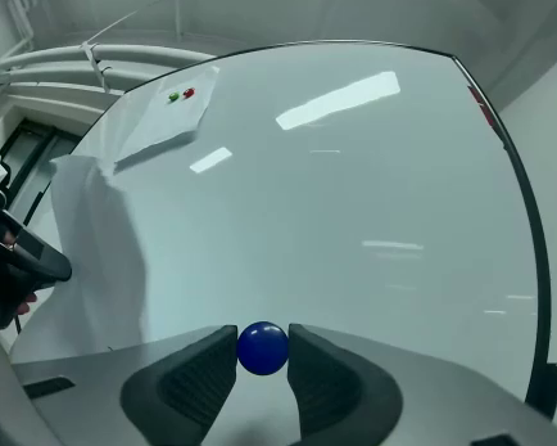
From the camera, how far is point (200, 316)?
The depth is 140 mm.
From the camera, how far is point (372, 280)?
The depth is 130 mm.
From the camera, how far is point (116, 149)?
The depth is 337 mm.
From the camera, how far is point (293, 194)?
The depth is 179 mm.
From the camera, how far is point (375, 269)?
The depth is 133 mm.
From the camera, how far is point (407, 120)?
The depth is 200 mm.
